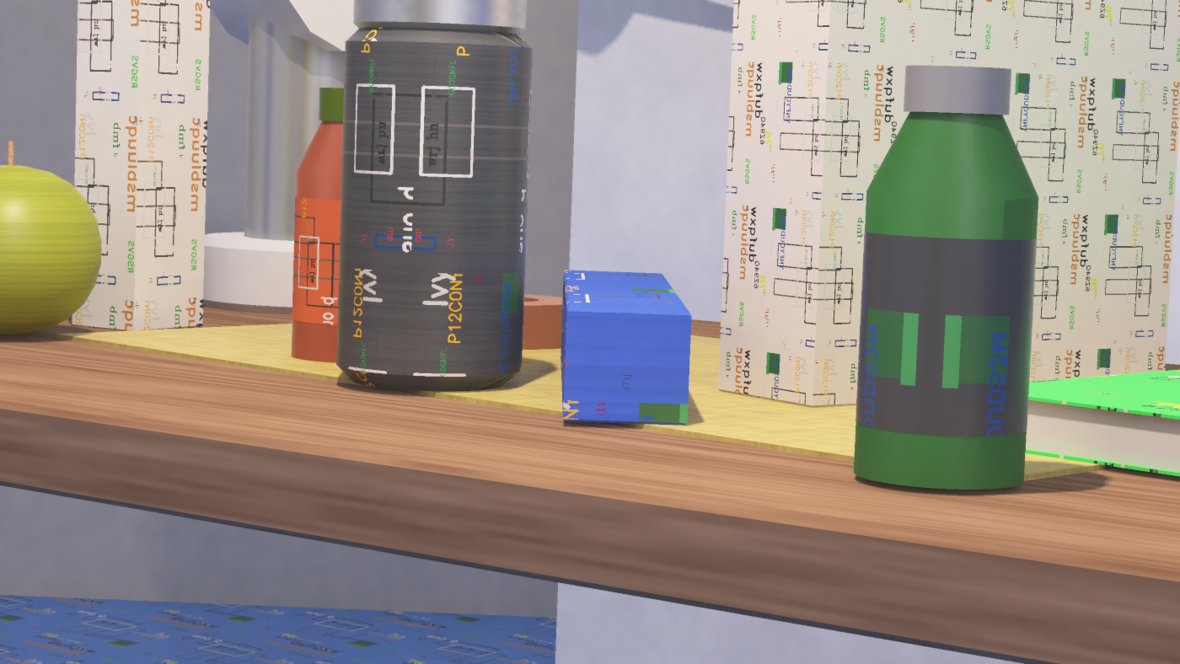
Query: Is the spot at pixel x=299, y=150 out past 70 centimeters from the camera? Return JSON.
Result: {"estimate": true}
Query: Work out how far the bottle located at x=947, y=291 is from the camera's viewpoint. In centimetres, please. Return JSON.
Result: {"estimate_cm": 68.1}
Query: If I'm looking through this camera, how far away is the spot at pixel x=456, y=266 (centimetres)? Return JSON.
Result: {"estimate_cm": 87.1}
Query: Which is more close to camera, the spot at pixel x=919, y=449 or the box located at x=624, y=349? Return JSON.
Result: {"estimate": "spot at pixel x=919, y=449"}
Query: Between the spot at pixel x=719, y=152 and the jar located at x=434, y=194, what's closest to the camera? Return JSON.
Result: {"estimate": "jar located at x=434, y=194"}
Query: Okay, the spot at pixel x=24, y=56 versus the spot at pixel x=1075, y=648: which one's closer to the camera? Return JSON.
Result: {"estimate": "spot at pixel x=1075, y=648"}
